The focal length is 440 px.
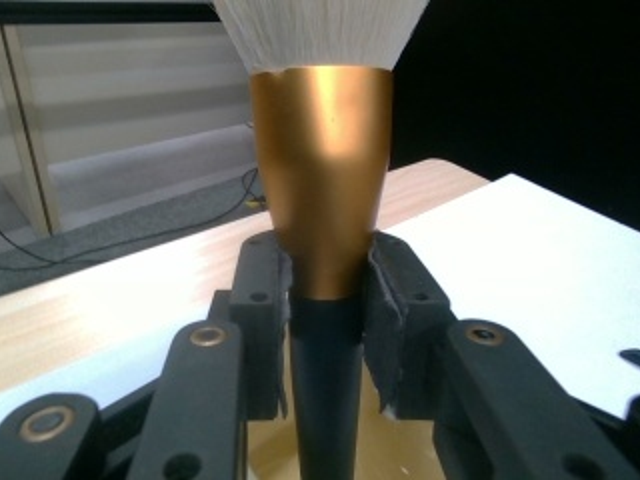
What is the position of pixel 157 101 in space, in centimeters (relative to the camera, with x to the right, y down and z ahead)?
(-51.5, -43.8, 132.2)

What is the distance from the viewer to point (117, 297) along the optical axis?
305 mm

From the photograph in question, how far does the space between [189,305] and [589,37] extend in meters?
0.916

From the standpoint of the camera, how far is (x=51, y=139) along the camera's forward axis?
45.20 inches

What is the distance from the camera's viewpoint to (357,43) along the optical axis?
0.235 feet

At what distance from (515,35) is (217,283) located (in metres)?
0.930

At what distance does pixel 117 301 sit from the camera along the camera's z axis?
0.302 meters

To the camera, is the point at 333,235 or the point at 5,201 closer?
the point at 333,235

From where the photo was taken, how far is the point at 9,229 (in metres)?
1.290

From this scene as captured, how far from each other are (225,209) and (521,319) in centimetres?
138.9

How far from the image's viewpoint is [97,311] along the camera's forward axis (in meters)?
0.292

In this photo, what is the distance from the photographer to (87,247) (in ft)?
4.248

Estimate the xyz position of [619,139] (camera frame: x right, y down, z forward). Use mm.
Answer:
(559, -191, 866)

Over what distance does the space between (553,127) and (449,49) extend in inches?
12.80

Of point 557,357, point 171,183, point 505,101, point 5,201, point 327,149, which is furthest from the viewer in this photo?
point 171,183

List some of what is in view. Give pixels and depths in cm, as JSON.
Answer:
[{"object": "gold ferrule", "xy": [323, 181], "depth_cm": 7.5}]

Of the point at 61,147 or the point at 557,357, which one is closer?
the point at 557,357

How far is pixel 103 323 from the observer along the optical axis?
0.284 meters
